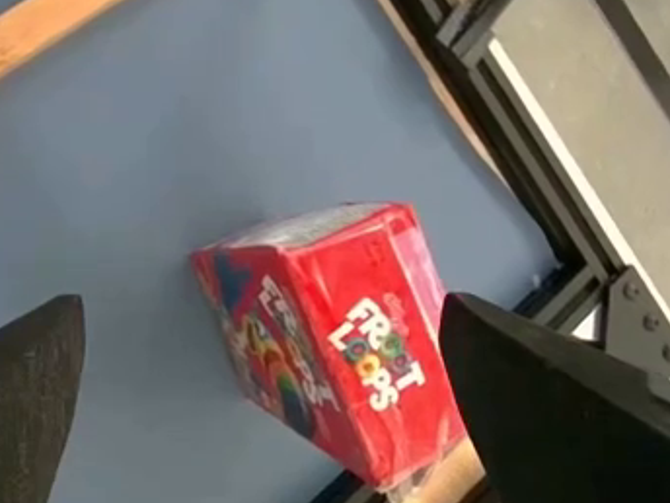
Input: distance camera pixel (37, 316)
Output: I'd say 9.0 centimeters.
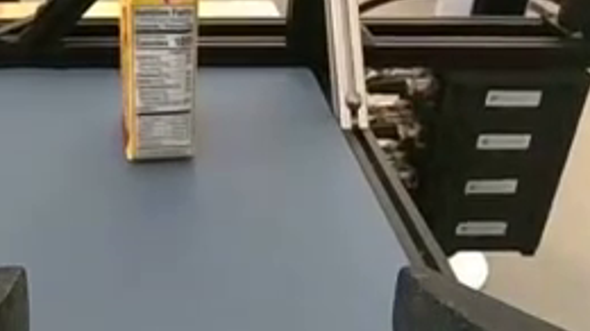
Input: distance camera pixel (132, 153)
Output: I'd say 44.5 centimeters.
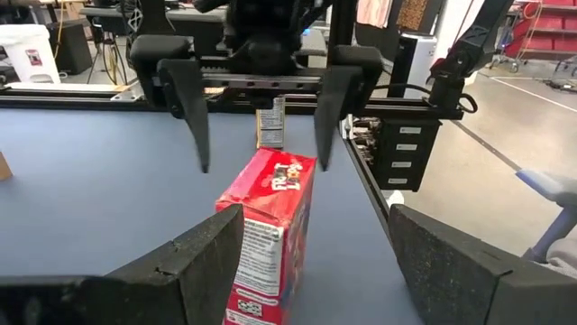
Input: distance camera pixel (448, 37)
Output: I'd say 361.9 centimeters.
